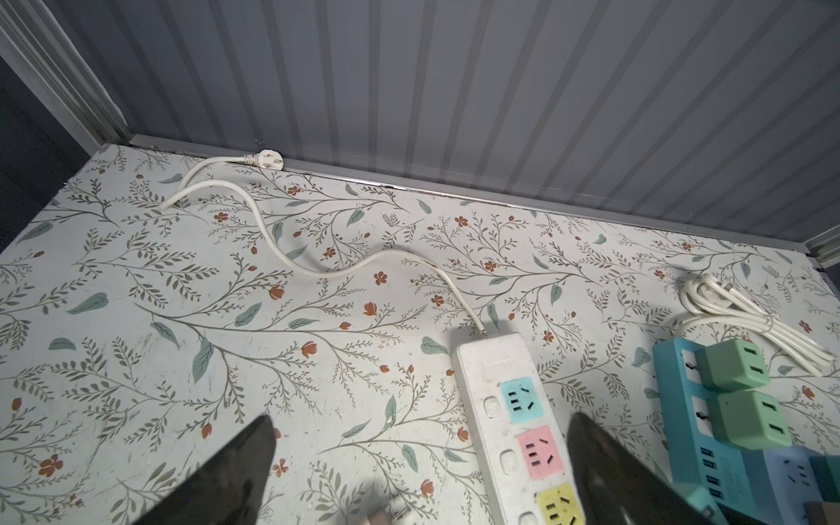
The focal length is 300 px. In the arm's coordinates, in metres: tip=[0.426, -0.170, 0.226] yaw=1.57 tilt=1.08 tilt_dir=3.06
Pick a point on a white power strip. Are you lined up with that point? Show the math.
White power strip: at (517, 438)
Where the gripper would land, going straight down: (383, 464)
Offset right in the image ≈ 0.117 m
Offset up in the image ≈ 0.017 m
Image right, in the arm's axes = (cos(yaw), sin(yaw)) = (cos(1.57), sin(1.57)) = (0.001, 1.000)
Image up, in the arm's axes = (-sin(yaw), cos(yaw)) = (-1.000, 0.001)
Move = offset right * image right + offset up * image up = 0.117 * (0.001, 1.000) + 0.017 * (-1.000, 0.001) = (-0.017, 0.117) m
Target = tip + move = (0.426, -0.170) + (-0.017, 0.117) = (0.409, -0.053) m
Distance to move = sqrt((-0.017)^2 + 0.117^2) = 0.118 m
Lined up (within 0.02 m)? 0.118 >= 0.02, so no
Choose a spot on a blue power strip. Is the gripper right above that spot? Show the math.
Blue power strip: at (707, 462)
Where the gripper would land, going straight down: (383, 464)
Offset right in the image ≈ 0.305 m
Offset up in the image ≈ -0.001 m
Image right, in the arm's axes = (cos(yaw), sin(yaw)) = (cos(1.57), sin(1.57)) = (0.001, 1.000)
Image up, in the arm's axes = (-sin(yaw), cos(yaw)) = (-1.000, 0.001)
Move = offset right * image right + offset up * image up = 0.305 * (0.001, 1.000) + (-0.001) * (-1.000, 0.001) = (0.001, 0.305) m
Target = tip + move = (0.426, -0.170) + (0.001, 0.305) = (0.427, 0.135) m
Distance to move = sqrt(0.001^2 + 0.305^2) = 0.305 m
Lined up (within 0.02 m)? 0.305 >= 0.02, so no
